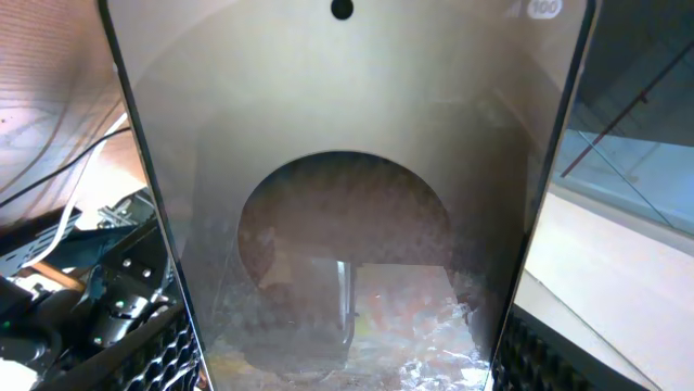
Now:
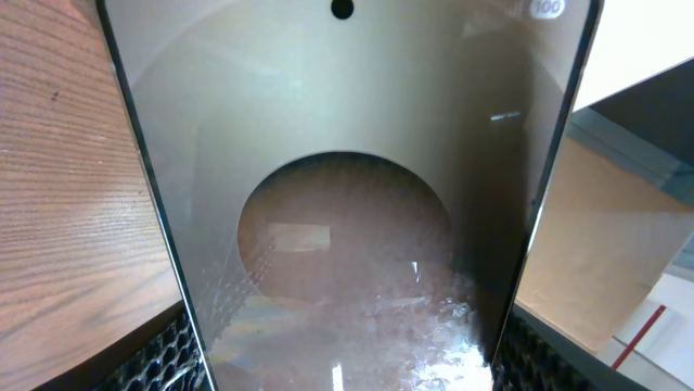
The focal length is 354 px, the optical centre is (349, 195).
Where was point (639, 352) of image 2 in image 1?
hidden
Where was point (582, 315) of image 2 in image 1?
hidden
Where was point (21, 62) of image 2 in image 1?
out of view
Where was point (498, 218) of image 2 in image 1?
moved
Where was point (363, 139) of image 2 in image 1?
moved
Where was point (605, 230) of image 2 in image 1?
hidden
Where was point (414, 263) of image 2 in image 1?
moved
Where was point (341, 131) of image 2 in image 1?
moved
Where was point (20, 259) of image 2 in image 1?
out of view
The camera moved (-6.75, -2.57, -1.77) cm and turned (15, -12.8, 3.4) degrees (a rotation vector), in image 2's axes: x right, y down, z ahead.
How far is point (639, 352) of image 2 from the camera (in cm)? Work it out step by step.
In image 1: hidden, so can't triangulate
Depth by eye ≈ 268.7 cm
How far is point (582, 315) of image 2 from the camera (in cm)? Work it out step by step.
In image 1: hidden, so can't triangulate
Depth by eye ≈ 86.6 cm
